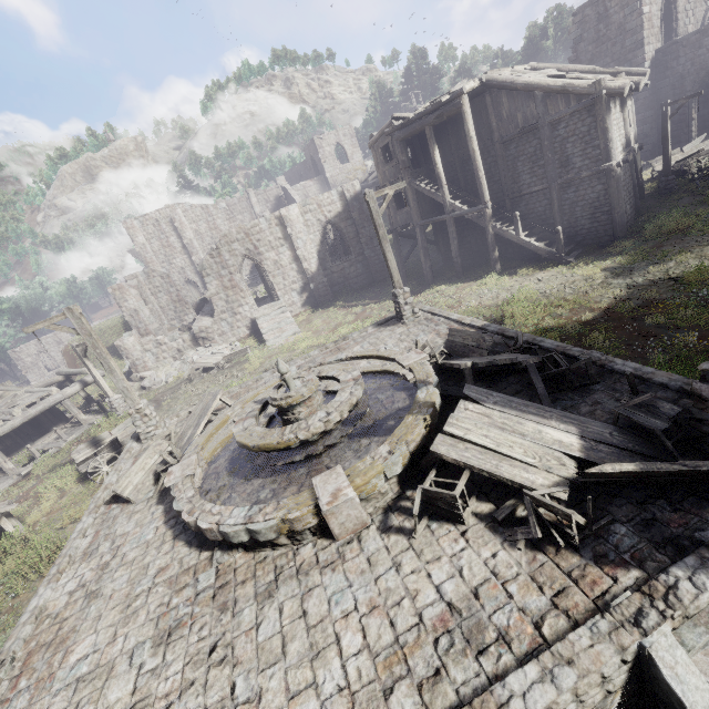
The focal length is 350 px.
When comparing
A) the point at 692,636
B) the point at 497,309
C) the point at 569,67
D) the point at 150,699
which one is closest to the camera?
the point at 692,636

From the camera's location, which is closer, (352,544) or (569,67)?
(352,544)

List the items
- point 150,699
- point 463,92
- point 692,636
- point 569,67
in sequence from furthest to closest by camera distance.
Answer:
point 569,67
point 463,92
point 150,699
point 692,636

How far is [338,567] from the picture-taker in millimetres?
5094

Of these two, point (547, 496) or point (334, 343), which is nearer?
point (547, 496)

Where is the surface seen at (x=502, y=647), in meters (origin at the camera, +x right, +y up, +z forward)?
(1.51, -2.98, 3.61)

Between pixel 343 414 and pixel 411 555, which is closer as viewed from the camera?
pixel 411 555

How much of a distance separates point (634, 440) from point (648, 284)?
10.9 meters

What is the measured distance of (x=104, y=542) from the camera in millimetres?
7652

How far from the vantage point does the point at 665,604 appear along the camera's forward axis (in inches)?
133

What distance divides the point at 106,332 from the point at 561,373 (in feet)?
125

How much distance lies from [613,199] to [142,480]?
21.8m

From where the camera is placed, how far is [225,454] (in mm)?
8156

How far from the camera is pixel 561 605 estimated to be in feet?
12.3

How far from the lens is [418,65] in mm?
64062

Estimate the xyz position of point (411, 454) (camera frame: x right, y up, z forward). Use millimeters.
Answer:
(990, -1740, 6152)

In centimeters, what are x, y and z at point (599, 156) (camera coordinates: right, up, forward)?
(1135, 914, 1639)

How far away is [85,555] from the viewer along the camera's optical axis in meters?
7.46

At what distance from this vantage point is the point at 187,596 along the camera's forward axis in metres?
5.58

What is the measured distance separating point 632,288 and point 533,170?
9.22 m

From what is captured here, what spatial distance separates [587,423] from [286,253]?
24.5 m

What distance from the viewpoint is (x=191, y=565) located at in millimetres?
6168

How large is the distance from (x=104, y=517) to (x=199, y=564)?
4.17 m
